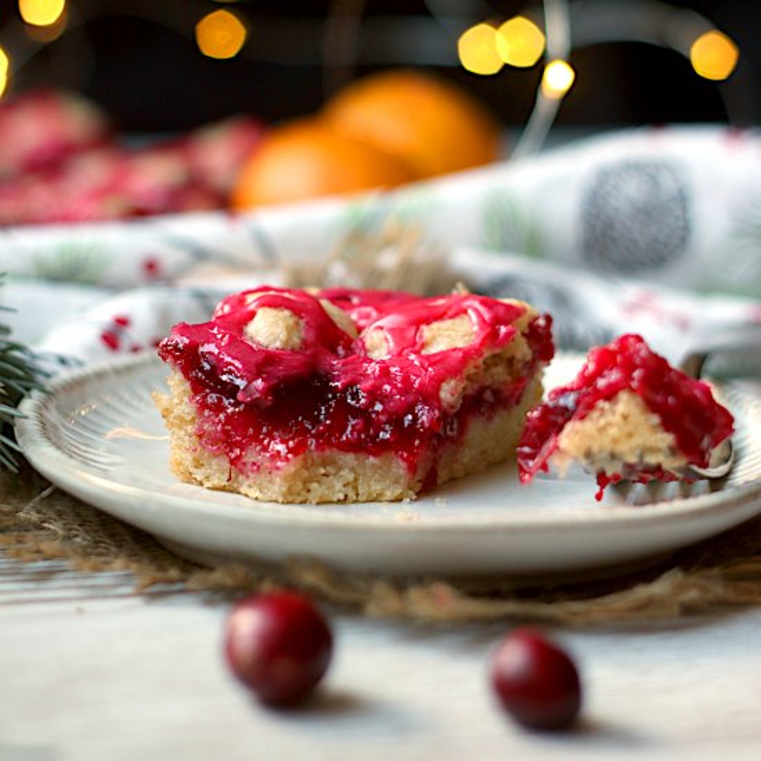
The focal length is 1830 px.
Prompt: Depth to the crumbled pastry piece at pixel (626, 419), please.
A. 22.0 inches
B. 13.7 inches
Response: B.

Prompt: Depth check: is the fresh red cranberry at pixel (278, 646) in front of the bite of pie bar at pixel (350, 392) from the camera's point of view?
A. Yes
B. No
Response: A.

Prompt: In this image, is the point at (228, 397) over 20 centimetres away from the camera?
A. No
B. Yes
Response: B.

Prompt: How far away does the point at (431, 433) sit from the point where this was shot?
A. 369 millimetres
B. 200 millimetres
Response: A.

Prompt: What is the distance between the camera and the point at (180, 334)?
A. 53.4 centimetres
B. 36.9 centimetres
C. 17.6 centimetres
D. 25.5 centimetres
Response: B.

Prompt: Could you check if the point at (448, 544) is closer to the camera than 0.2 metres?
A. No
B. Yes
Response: A.

